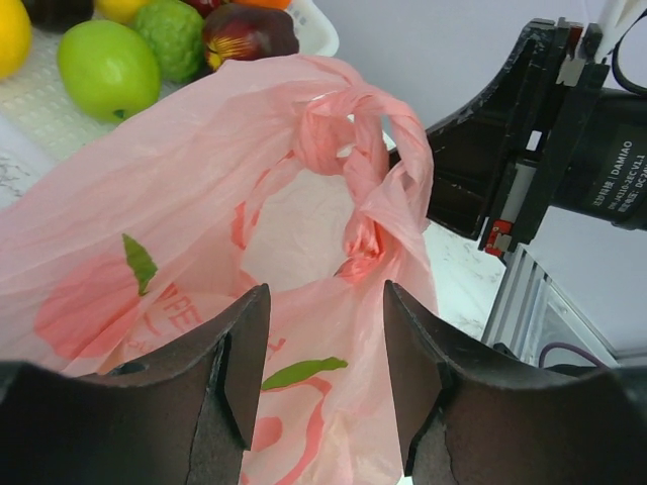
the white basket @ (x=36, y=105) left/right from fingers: left by 10 inches
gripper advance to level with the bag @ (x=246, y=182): 3 inches
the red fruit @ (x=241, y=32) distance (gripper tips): 11 inches
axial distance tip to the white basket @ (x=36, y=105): 9 inches
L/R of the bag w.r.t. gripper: left
